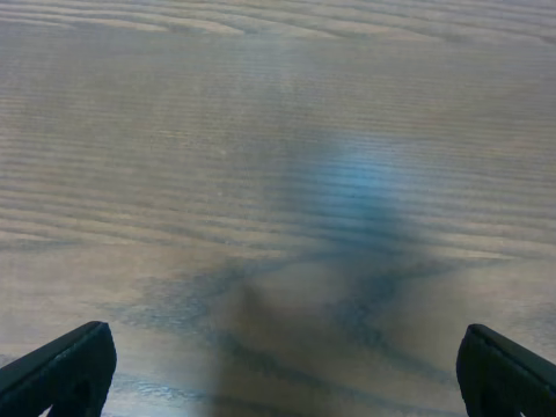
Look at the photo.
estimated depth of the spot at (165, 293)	20.2 centimeters
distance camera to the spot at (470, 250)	21.3 centimeters
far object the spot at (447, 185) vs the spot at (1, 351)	The spot at (447, 185)
